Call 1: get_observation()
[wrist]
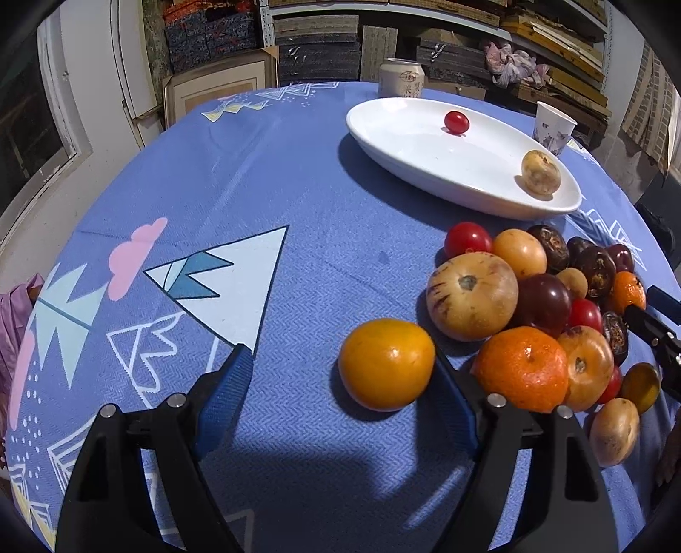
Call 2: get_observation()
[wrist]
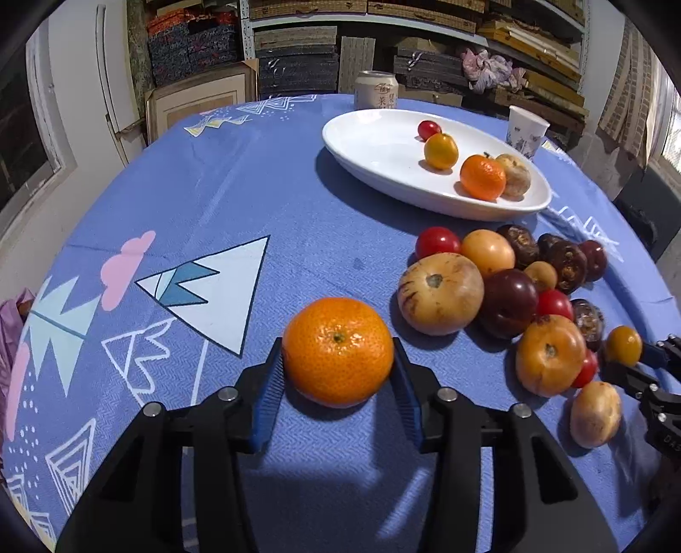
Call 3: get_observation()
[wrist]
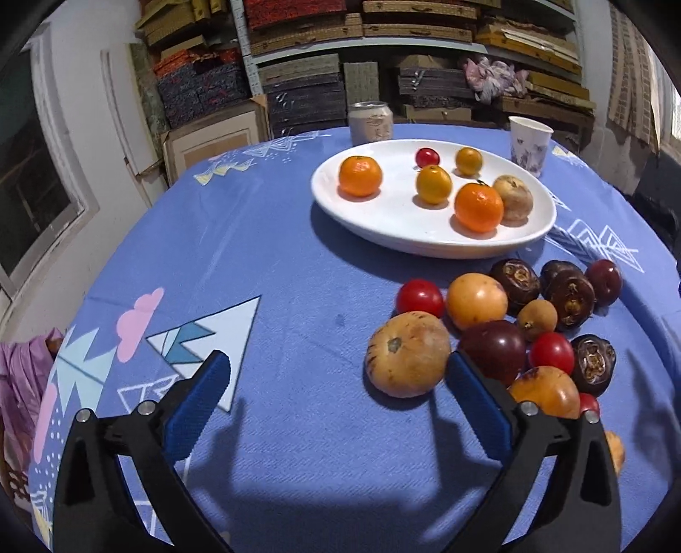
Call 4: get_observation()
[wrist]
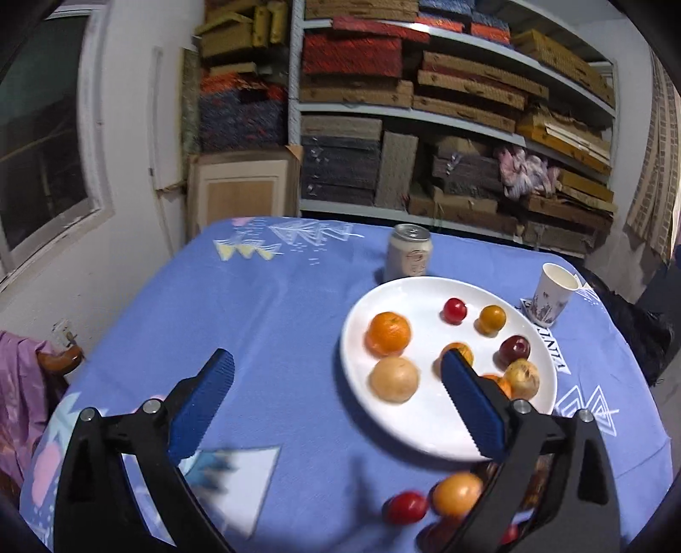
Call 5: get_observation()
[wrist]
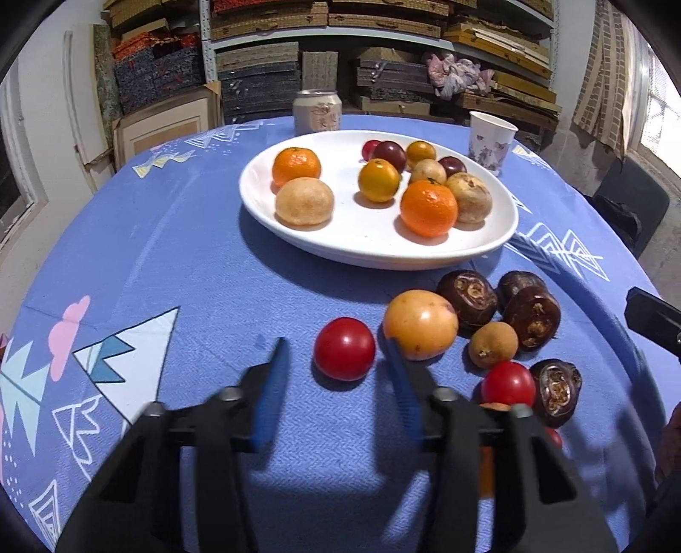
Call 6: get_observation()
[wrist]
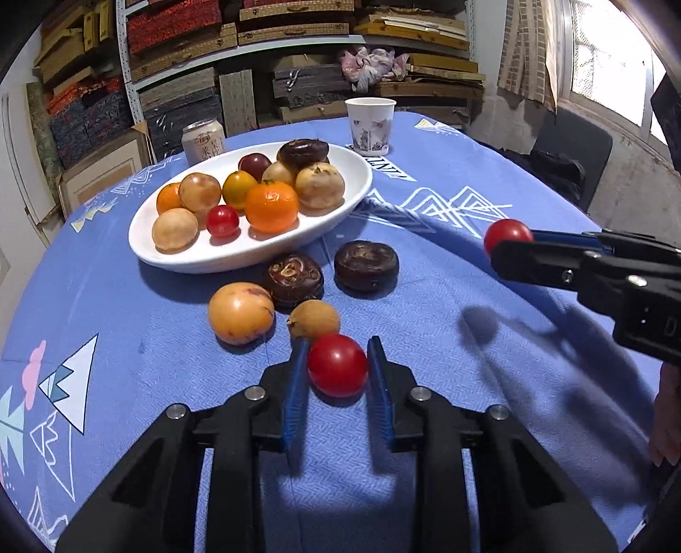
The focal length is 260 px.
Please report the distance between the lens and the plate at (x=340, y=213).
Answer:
Maybe 7.2 inches.
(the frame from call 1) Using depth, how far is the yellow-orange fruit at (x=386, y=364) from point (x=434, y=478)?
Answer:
About 2.5 inches.
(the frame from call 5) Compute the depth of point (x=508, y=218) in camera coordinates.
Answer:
It's roughly 7.2 inches from the lens.
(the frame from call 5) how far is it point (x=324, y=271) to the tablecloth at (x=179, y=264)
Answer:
Just about 4.7 inches.
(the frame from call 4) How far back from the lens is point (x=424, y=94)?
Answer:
Depth: 37.7 inches.
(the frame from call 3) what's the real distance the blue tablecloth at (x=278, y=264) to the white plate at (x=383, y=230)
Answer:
It's about 3.9 inches.
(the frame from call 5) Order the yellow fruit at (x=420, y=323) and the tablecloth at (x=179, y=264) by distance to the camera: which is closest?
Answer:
The yellow fruit is nearer the lens.
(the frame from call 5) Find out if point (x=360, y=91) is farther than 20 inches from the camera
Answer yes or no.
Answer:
Yes.
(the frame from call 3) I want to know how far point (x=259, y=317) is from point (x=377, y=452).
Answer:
roughly 4.8 inches
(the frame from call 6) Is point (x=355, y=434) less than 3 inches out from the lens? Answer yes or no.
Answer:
No.
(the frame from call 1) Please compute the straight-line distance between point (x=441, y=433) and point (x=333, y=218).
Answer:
Approximately 5.8 inches.
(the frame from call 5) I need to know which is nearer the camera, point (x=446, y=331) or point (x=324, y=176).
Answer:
That's point (x=446, y=331).
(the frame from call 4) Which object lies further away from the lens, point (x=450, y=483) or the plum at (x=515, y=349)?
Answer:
The plum at (x=515, y=349) is further away.
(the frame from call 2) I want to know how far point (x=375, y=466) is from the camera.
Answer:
It's 3.8 inches away.
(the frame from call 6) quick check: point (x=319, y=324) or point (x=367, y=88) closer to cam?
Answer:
Point (x=319, y=324), it seems.
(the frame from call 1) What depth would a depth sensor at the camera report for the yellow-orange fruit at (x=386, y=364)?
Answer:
Looks like 3.4 inches.
